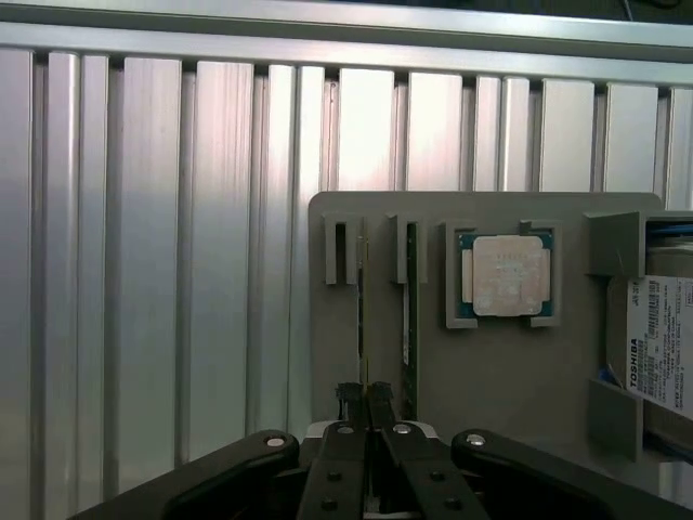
Question: Which is nearer to the camera, would you say: the hard drive near (663,341) or the spot at pixel (286,423)?
[A] the spot at pixel (286,423) [B] the hard drive near (663,341)
Answer: [B] the hard drive near (663,341)

Question: What's the distance to the square silver processor chip near (504,275) from the camera position?
[A] 22.8 centimeters [B] 10.8 centimeters
Answer: [A] 22.8 centimeters

Question: So how far away from us is the grey holder near (487,367) in this picture?
[A] 46.6 centimeters [B] 24.1 centimeters
Answer: [B] 24.1 centimeters

